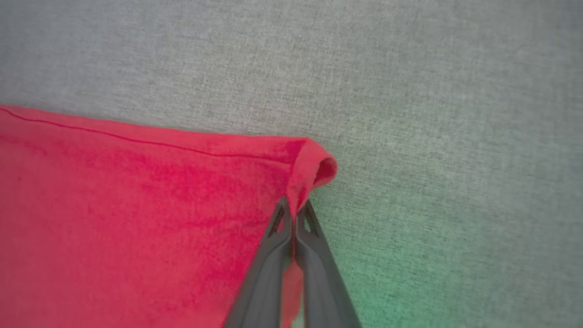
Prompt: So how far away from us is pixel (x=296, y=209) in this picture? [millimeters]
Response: Depth: 84 millimeters.

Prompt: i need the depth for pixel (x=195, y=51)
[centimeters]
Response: Close to 12 centimeters.

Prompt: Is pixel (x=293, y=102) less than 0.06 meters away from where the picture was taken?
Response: no

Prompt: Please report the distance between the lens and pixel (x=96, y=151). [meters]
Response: It's roughly 0.11 meters from the lens.

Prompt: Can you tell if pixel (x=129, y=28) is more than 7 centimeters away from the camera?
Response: yes

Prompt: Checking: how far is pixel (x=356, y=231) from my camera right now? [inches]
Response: It's about 4 inches away.

